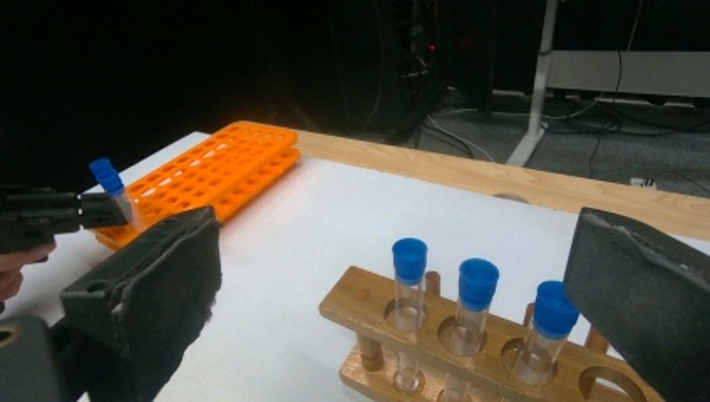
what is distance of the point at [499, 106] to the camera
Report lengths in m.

1.97

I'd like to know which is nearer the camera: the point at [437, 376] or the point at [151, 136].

point at [437, 376]

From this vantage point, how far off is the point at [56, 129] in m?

0.97

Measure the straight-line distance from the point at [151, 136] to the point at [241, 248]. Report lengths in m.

1.05

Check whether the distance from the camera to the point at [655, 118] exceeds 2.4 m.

No.

